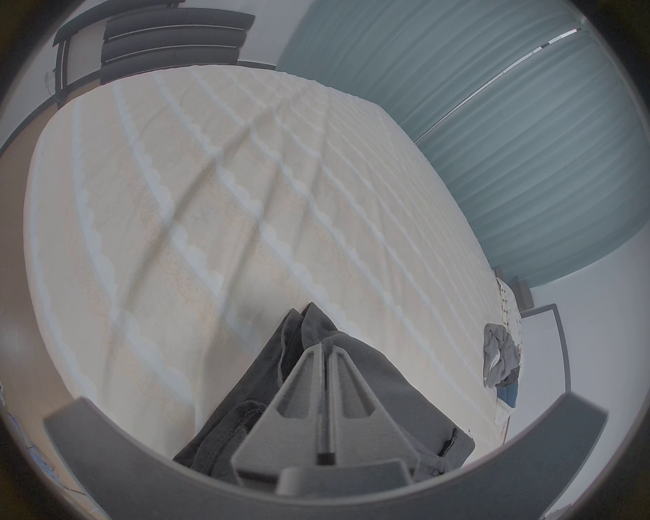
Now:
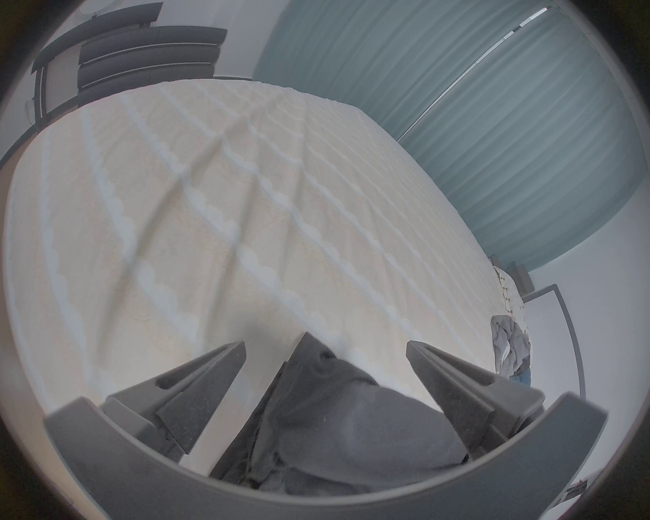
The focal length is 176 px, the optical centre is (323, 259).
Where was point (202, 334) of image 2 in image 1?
[225, 290]
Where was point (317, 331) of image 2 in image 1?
[320, 301]
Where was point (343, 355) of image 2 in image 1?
[340, 326]
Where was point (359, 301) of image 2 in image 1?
[358, 283]
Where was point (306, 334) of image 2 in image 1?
[311, 303]
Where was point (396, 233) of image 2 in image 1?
[400, 229]
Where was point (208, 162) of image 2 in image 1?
[238, 147]
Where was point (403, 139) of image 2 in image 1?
[421, 140]
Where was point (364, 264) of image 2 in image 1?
[367, 252]
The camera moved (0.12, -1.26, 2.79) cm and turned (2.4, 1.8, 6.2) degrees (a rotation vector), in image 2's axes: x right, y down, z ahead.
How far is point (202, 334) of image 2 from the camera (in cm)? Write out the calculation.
Match in image 1: (225, 290)
Lens distortion: too large to triangulate
Depth by eye: about 10.3 cm
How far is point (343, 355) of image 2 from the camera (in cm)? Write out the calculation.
Match in image 1: (340, 326)
Lens distortion: too large to triangulate
Depth by eye: about 15.2 cm
